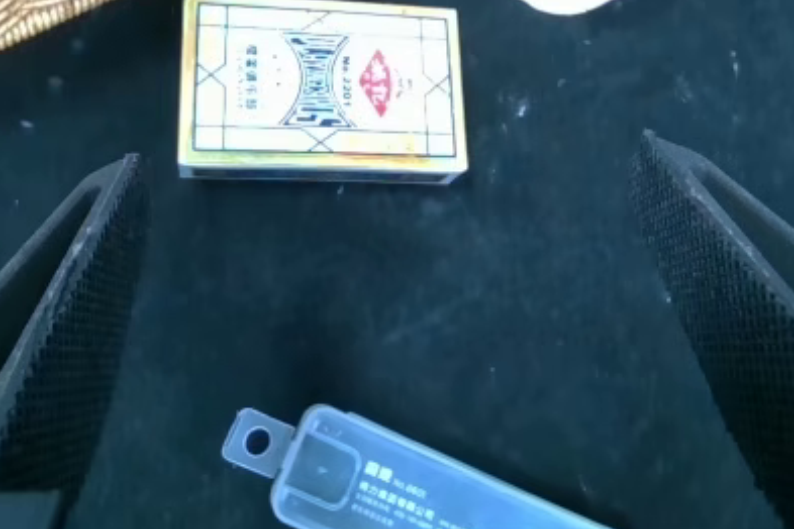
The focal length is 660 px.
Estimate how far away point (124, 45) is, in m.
0.231
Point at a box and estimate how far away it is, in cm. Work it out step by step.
Pixel: (320, 99)
Opposite edges: (183, 84), (461, 94)
Size in the image = √((461 - 183)² + (94 - 84)²) = 278 px
Actual size ≈ 9.4 cm
Distance = focal length × actual size / size in the image = 660 × 9.4 / 278 = 22.3 cm
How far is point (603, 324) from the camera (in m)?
0.232
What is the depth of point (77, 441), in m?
0.088
